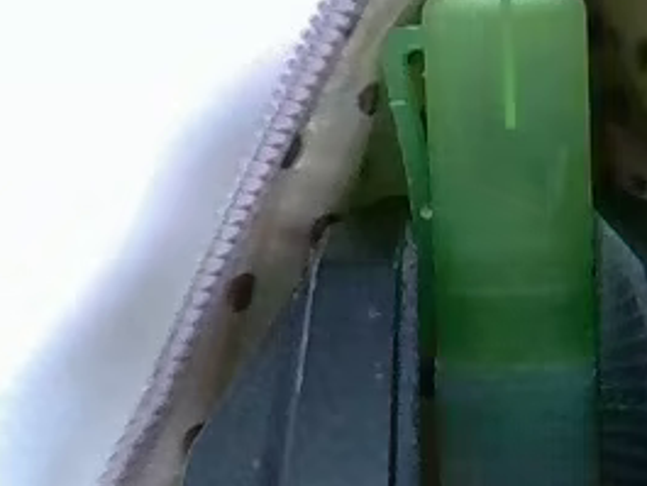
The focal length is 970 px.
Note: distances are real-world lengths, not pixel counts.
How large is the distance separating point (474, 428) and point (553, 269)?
0.016m

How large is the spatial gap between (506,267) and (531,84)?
0.016 meters

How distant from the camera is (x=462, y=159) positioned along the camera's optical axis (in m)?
0.082

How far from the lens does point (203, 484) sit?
65 millimetres

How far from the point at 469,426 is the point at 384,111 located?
0.095ft

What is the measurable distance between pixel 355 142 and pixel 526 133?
0.018 m

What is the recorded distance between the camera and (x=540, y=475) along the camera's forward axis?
86 millimetres

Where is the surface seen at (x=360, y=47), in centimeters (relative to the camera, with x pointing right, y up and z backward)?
(0.3, 1.8, -8.9)

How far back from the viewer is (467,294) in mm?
84

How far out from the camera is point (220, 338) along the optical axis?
86 mm

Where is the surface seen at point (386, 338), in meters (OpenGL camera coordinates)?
(0.005, -0.007, -0.070)

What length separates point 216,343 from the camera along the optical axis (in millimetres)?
86

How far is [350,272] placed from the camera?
3.03 inches

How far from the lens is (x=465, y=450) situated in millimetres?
86

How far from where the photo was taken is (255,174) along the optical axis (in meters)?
0.086

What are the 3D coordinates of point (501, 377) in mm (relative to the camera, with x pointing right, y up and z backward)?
(16, -12, -85)

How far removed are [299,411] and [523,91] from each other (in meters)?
0.033

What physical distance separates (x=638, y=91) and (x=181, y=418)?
0.053 meters
